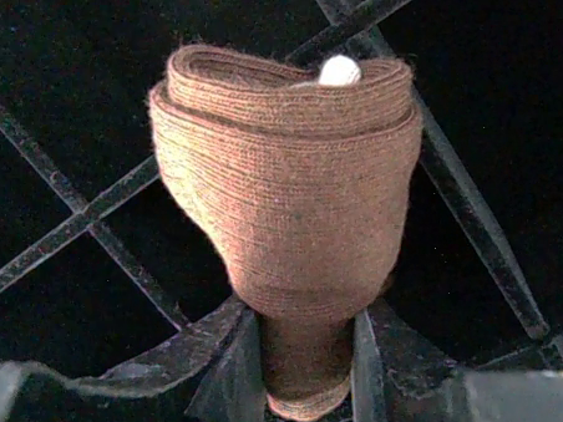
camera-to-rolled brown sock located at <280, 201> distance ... 9.2 cm.
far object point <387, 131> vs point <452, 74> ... Point <452, 74>.
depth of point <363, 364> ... 7.8 cm.
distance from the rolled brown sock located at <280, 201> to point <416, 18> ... 7.6 cm.
